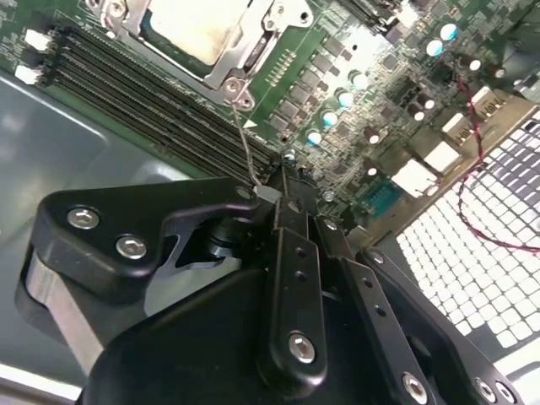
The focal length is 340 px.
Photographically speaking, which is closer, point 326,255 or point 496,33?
point 326,255

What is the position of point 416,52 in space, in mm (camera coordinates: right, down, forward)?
(82, -82, 184)

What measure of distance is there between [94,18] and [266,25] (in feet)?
0.299

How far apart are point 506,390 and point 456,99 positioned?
0.162m

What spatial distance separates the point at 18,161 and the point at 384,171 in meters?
0.232

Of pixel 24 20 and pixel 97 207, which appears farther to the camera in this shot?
pixel 24 20

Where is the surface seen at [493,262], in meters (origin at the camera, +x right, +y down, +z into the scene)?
(0.099, 0.027, 0.145)

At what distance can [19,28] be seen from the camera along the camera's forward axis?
0.586 feet

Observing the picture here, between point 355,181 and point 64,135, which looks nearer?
point 64,135

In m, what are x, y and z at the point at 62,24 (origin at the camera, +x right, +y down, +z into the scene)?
(-0.106, -0.091, 0.171)

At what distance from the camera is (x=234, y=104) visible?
0.199 metres

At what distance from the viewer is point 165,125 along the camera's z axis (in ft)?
0.675

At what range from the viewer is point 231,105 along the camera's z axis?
0.655 ft

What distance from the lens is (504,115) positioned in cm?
17.8

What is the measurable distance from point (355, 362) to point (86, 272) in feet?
0.194

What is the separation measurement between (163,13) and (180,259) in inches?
5.28

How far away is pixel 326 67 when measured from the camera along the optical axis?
0.605 ft

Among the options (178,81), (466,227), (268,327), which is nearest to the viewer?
(268,327)

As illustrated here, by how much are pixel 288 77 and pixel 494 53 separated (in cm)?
11.5

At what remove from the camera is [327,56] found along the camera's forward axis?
0.185 m

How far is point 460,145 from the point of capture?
0.195 meters

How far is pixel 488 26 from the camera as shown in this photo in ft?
0.581

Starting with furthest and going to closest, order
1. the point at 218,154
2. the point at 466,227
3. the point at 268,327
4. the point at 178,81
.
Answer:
the point at 218,154 → the point at 178,81 → the point at 466,227 → the point at 268,327
